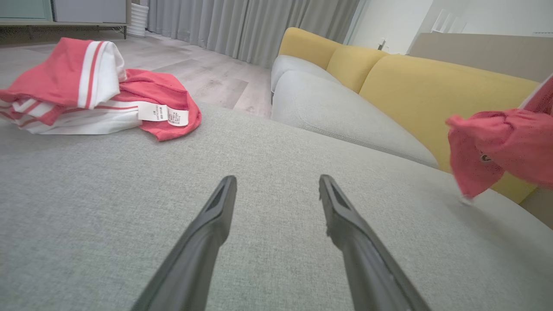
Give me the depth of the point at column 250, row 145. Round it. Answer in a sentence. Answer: In camera coordinates, the point at column 250, row 145 has a depth of 1 foot.
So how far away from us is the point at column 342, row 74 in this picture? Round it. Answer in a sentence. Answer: The estimated depth of the point at column 342, row 74 from the camera is 7 feet.
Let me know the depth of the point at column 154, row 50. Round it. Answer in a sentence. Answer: The point at column 154, row 50 sits 7 feet from the camera.
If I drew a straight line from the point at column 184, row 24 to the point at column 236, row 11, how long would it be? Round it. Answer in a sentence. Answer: Measured point to point, the point at column 184, row 24 and the point at column 236, row 11 are 3 feet apart.
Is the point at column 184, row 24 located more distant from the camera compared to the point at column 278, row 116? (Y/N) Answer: Y
